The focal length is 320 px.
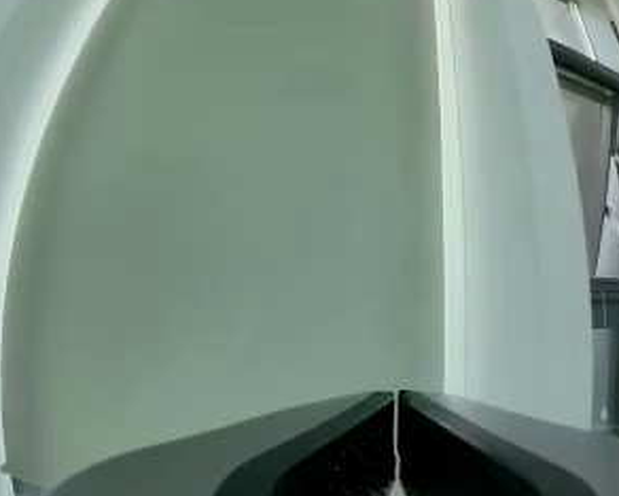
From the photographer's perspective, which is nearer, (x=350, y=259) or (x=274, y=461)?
(x=274, y=461)

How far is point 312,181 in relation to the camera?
1.855 ft

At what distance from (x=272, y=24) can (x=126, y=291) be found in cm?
60.0

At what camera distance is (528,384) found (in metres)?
0.33

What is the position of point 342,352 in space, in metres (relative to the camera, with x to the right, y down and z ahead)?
(0.049, 0.173, 0.514)

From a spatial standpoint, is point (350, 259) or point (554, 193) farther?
point (350, 259)

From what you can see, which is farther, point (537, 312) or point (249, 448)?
point (537, 312)

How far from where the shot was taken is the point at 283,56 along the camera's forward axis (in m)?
0.61

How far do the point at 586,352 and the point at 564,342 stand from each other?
0.138ft

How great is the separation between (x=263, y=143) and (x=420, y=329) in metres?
0.43

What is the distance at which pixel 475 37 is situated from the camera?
0.51 metres

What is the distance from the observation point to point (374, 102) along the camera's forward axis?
23.48 inches

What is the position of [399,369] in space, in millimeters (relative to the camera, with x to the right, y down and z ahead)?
(145, 209, 506)

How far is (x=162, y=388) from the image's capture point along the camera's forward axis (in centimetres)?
50.5

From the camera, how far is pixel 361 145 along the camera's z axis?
0.58 metres

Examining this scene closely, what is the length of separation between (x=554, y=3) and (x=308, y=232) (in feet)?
4.61

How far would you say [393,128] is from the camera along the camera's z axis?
586 millimetres

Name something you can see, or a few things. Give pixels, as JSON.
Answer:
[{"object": "pale window blind", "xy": [227, 164]}]
